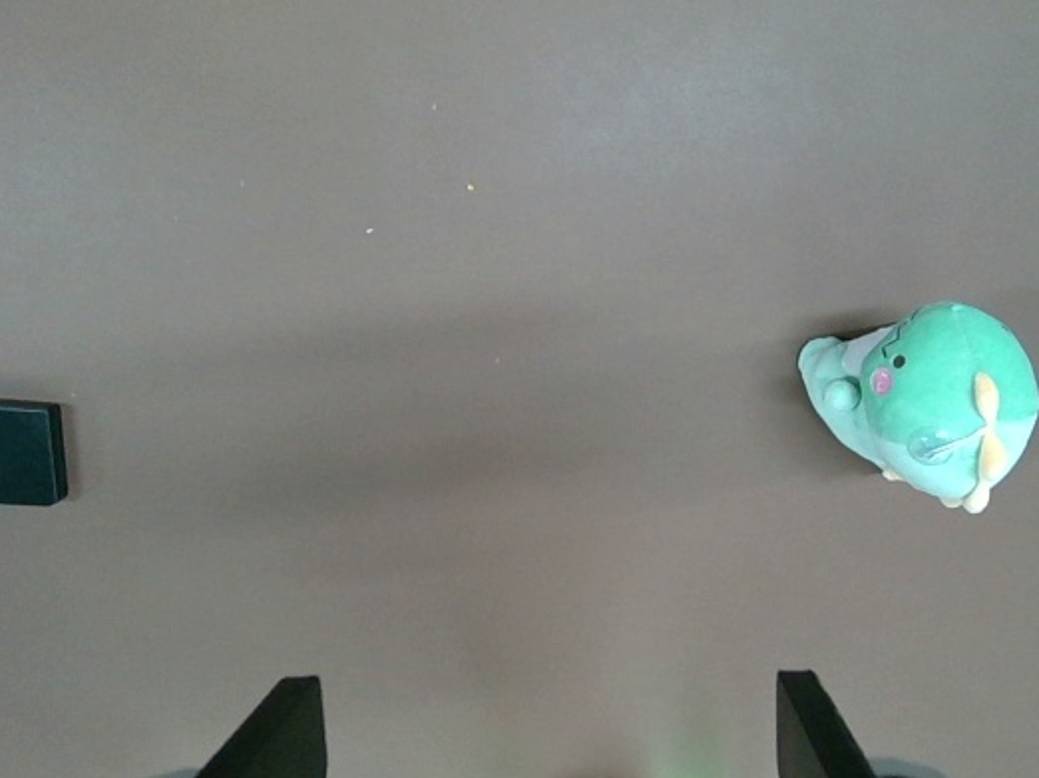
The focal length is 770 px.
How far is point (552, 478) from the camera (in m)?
0.642
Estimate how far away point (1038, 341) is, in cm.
62.6
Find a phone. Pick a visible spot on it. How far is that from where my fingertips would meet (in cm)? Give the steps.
Where the fingertips would meet: at (551, 687), depth ≈ 16.4 cm
Phone: at (10, 452), depth ≈ 59.8 cm
Ahead = object depth - fingertip depth = 59.8 - 16.4 = 43.4 cm
Right of the fingertips ≈ -45.3 cm
Down from the fingertips ≈ -2.4 cm
Straight-line distance = √(ahead² + right² + down²) = √(43.4² + (-45.3)² + (-2.4)²) = 62.8 cm
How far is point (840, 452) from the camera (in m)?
0.646
